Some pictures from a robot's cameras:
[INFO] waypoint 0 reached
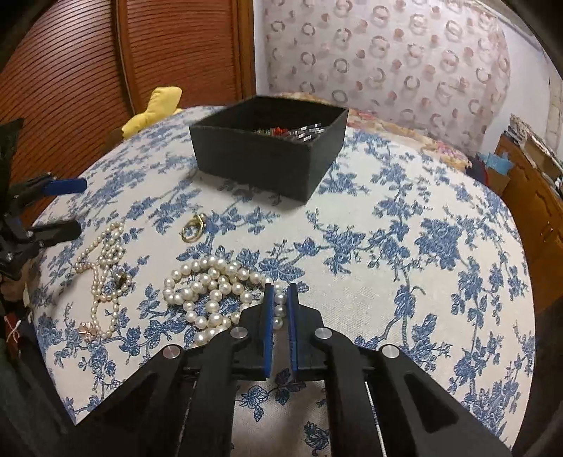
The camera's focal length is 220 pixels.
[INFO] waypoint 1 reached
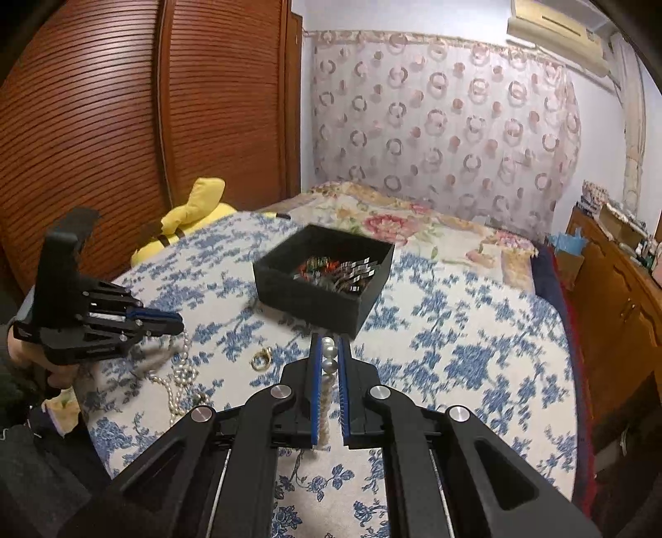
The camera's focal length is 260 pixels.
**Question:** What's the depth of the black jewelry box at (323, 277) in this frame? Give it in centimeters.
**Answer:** 32.2

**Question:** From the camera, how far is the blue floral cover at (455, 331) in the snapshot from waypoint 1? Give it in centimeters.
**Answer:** 27.1

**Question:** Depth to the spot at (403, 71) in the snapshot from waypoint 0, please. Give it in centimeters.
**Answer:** 119.9

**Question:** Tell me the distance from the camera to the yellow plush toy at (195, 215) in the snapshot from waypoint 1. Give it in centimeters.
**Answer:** 66.6

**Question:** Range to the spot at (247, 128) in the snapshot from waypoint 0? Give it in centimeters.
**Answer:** 26.5

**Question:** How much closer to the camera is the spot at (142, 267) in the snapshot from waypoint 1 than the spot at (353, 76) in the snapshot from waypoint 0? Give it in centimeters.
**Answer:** 110.3

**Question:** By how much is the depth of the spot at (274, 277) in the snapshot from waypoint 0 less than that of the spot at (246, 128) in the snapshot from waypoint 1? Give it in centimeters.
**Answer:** 87.3

